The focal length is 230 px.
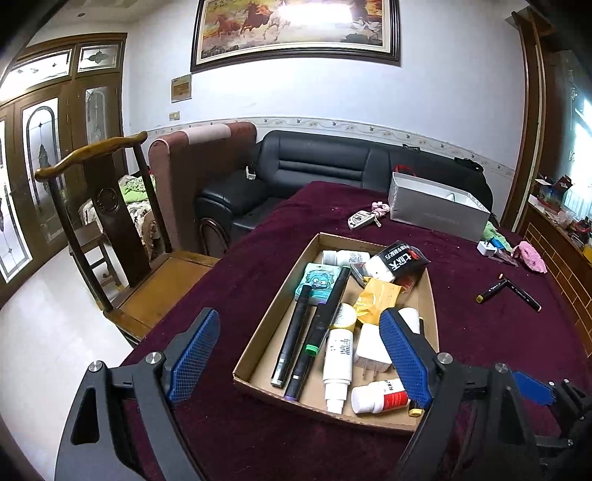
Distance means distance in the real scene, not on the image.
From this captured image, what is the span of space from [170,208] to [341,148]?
1.168m

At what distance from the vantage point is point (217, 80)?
1.556m

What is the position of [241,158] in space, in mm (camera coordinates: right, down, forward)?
(-429, -712, 1627)

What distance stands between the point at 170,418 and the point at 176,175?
1301 millimetres

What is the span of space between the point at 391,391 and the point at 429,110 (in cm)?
185.0

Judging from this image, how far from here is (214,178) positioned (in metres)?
1.398

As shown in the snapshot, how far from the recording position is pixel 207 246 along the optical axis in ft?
4.752

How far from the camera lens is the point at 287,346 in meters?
0.232

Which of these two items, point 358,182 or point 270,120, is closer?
point 358,182

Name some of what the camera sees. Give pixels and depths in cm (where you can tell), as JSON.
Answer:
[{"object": "wooden chair", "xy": [104, 207], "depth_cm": 50.5}, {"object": "black packet", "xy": [400, 261], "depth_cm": 32.0}, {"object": "red-labelled bottle", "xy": [377, 396], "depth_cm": 17.0}, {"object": "black sofa", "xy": [333, 163], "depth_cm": 147.1}, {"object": "cardboard tray", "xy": [259, 385]}]

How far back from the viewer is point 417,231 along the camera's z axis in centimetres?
51.7

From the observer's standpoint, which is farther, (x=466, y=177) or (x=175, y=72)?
(x=175, y=72)

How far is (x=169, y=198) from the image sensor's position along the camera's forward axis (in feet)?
3.661

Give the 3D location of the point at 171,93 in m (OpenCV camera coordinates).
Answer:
(-1.324, -1.654, 1.701)

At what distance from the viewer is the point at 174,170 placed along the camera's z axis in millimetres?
1052

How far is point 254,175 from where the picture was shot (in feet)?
5.137

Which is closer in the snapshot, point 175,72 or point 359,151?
point 359,151

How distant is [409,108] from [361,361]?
1784mm
